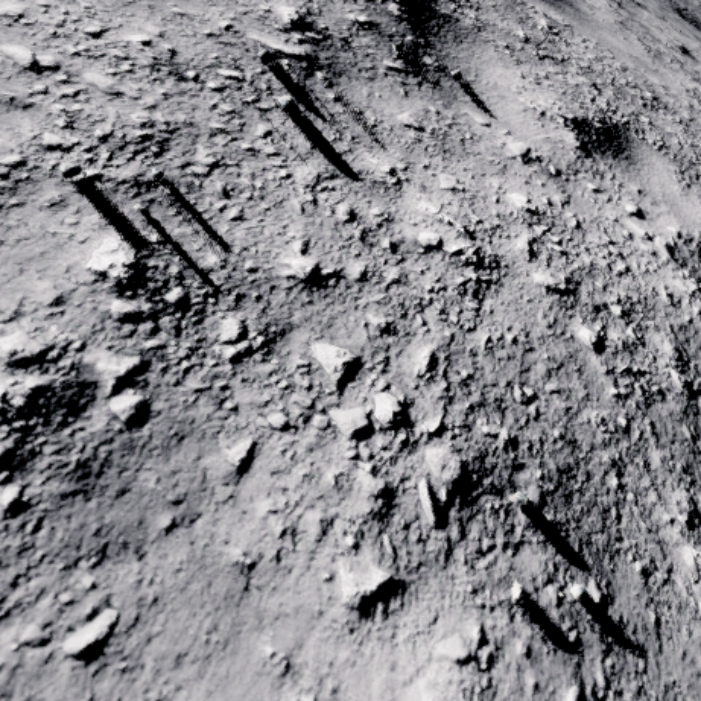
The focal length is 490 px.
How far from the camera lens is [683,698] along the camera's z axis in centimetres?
79

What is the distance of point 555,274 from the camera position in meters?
1.38

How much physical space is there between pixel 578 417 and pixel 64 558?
3.19 feet

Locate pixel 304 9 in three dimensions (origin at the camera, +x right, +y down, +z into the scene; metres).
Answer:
(-0.17, -1.26, 1.75)

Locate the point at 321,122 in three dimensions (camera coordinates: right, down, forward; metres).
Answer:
(-0.08, -0.66, 1.38)

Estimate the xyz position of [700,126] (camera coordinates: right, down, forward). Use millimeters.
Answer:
(2476, -1583, 3223)

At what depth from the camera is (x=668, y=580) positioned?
907 millimetres

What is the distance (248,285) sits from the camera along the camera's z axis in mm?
948

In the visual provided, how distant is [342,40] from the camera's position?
5.70ft

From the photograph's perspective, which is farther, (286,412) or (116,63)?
(116,63)

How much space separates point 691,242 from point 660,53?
13.8 ft

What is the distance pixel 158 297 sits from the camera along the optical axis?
0.86m

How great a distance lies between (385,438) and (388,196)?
712 mm

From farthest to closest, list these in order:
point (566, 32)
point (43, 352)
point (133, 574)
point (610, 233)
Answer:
1. point (566, 32)
2. point (610, 233)
3. point (43, 352)
4. point (133, 574)

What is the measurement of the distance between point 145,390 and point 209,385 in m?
0.09

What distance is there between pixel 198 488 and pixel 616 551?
0.76m

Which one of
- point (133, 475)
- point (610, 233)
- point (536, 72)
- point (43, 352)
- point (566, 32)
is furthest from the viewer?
point (566, 32)

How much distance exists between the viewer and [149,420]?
0.74 m

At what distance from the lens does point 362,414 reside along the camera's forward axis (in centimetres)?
88

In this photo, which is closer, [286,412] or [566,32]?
[286,412]

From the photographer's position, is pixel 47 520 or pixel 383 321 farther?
pixel 383 321

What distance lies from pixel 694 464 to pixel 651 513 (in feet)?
0.80

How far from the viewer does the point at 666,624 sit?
33.6 inches
